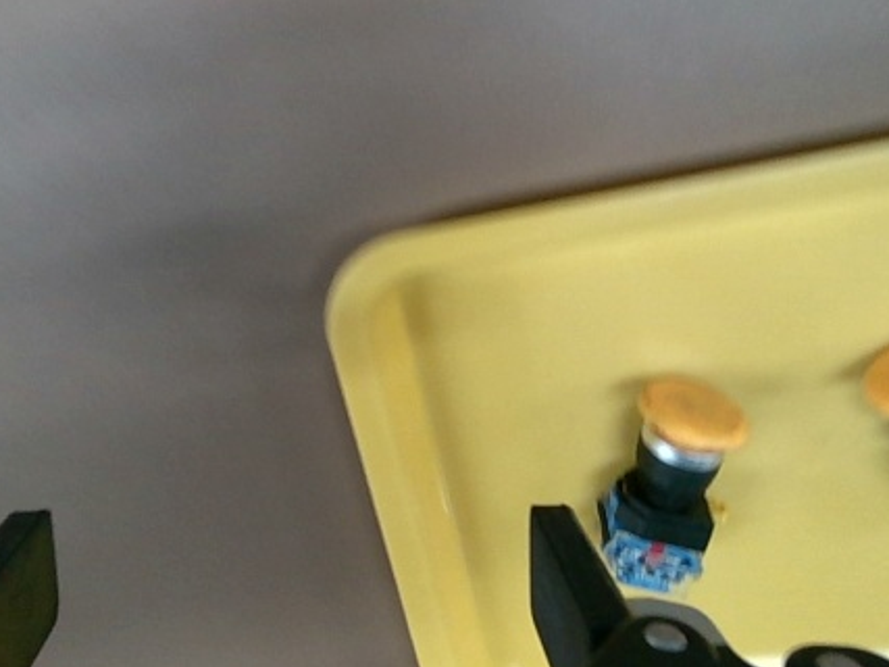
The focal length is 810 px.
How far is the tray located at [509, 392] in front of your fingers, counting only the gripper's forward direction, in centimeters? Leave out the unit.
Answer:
16.1
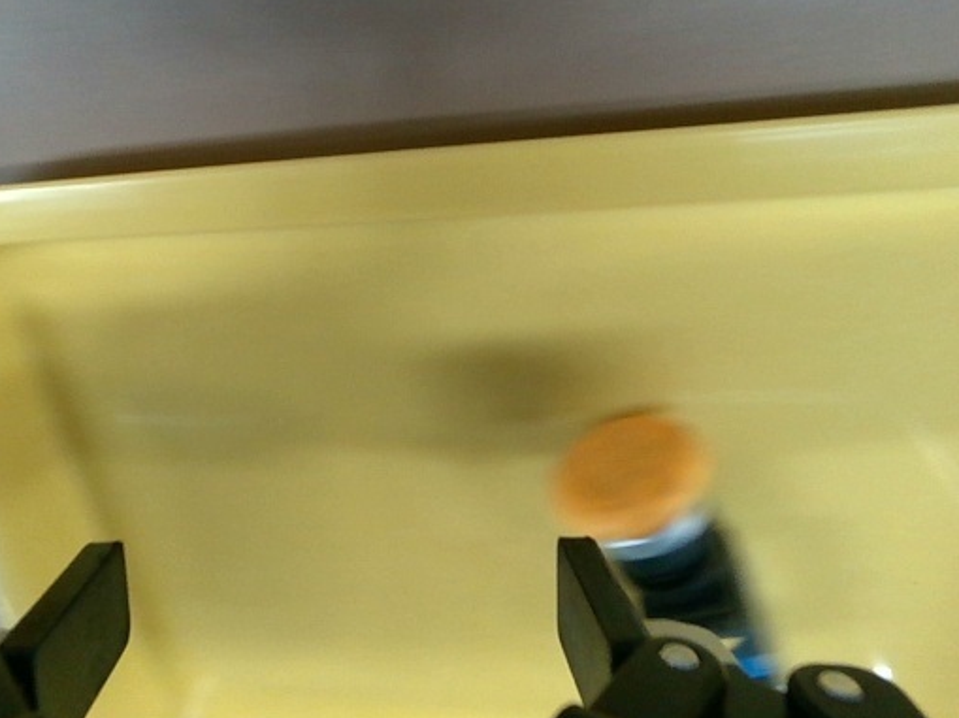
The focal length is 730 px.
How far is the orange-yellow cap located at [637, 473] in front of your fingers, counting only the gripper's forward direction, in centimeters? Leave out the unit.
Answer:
1.6
